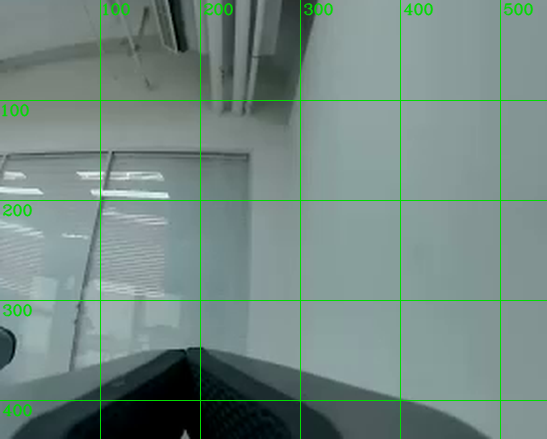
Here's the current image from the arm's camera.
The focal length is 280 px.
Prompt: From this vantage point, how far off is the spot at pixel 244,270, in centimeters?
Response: 177 centimeters.

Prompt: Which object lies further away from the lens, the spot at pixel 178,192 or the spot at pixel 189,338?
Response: The spot at pixel 178,192.

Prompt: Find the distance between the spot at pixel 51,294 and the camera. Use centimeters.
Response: 147 centimeters.

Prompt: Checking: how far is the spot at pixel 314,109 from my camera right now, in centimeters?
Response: 149 centimeters.

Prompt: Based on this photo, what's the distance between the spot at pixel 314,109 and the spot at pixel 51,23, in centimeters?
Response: 243 centimeters.

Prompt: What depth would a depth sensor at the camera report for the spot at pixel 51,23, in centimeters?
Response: 166 centimeters.

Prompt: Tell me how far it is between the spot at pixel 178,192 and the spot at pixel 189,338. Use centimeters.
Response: 98 centimeters.

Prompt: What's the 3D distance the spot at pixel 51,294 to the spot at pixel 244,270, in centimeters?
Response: 132 centimeters.

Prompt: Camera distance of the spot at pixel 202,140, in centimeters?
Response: 203 centimeters.

